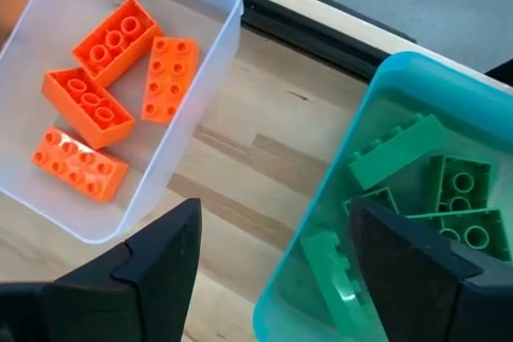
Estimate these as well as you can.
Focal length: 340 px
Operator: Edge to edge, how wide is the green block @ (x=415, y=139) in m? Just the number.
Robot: 0.023
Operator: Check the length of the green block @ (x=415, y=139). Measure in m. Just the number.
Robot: 0.066
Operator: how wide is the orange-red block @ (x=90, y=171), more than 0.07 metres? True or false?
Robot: false
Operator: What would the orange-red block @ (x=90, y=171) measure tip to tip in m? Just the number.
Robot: 0.067
